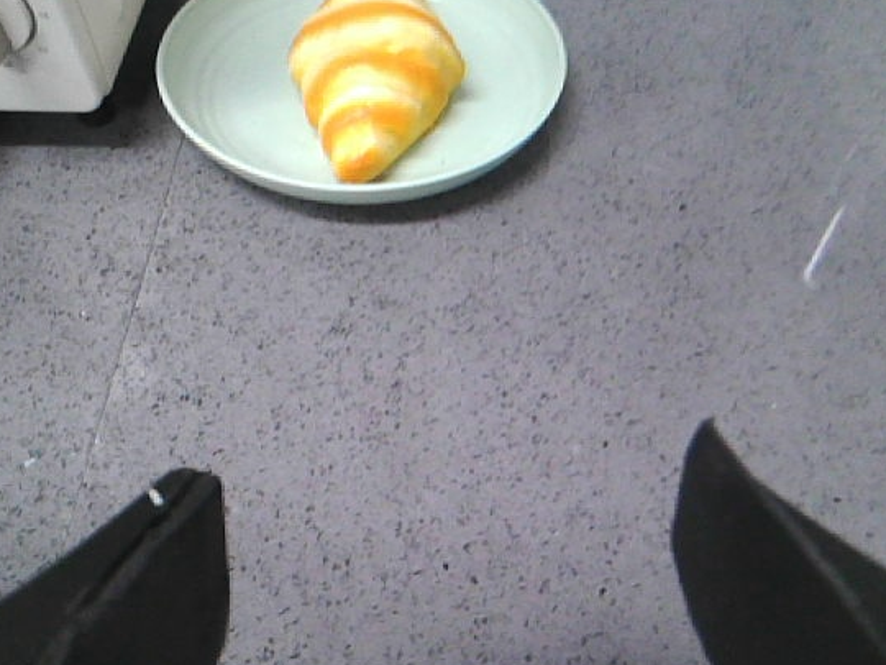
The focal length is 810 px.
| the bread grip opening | 3.0in |
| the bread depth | 14.2in |
